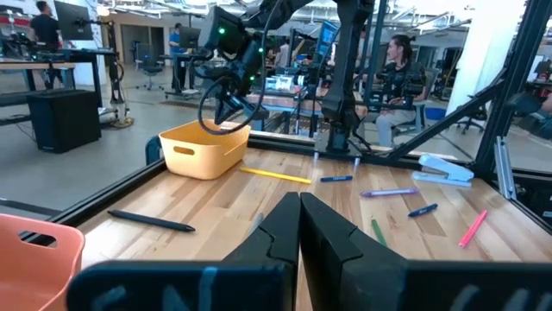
Lateral shift needed to align the end effector with the red pencil at [464, 241]? Answer: right 27.8 cm
Lateral shift needed to align the end effector with the green pencil at [374, 223]? Answer: right 15.0 cm
How much does the wrist need to advance for the fingertips to be even with the green pencil at [374, 223]? Answer: 30.4 cm
